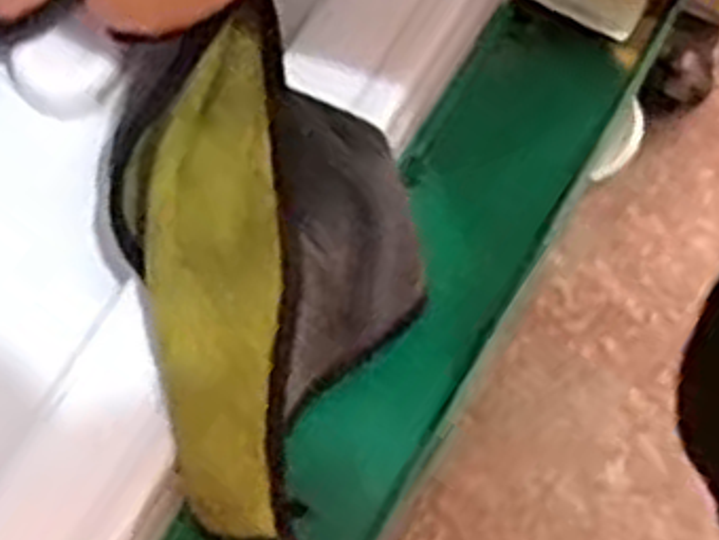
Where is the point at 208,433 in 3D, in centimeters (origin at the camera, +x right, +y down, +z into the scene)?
(-4.9, 5.2, 44.1)

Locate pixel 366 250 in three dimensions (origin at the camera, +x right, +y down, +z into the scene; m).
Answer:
(0.003, -0.007, 0.484)

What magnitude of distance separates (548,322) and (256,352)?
33.9 cm

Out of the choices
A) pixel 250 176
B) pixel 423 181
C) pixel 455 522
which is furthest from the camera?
pixel 455 522

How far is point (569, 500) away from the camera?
721 mm

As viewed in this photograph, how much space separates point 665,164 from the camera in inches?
31.36

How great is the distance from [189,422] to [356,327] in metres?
0.086

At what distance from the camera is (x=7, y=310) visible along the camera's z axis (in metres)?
0.481

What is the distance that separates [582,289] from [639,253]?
0.133 ft

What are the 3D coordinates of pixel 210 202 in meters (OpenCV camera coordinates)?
(-0.050, -0.022, 0.451)

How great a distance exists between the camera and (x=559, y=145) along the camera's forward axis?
1.941 ft

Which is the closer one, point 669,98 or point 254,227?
point 254,227

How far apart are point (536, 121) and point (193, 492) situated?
9.47 inches

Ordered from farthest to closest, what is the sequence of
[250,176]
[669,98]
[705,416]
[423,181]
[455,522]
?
[669,98] → [455,522] → [423,181] → [250,176] → [705,416]

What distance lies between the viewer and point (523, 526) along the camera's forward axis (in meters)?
0.713

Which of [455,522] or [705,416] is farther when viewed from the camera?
[455,522]

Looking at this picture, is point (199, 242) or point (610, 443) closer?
point (199, 242)

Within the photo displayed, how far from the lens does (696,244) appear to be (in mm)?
781

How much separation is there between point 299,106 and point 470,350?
15.8 cm

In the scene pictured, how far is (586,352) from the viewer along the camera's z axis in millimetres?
749

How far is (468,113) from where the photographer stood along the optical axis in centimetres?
57.3

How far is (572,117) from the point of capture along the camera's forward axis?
0.594 meters

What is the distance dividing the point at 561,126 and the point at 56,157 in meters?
0.222
